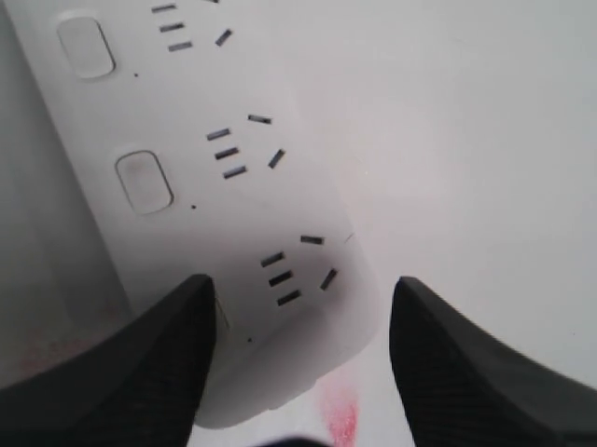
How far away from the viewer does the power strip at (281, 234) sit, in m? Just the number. 0.143
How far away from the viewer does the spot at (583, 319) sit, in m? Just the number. 0.222
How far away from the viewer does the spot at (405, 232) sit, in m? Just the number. 0.196
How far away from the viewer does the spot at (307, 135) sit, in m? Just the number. 0.153
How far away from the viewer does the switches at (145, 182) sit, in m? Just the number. 0.132
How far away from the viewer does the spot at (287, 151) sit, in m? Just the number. 0.149
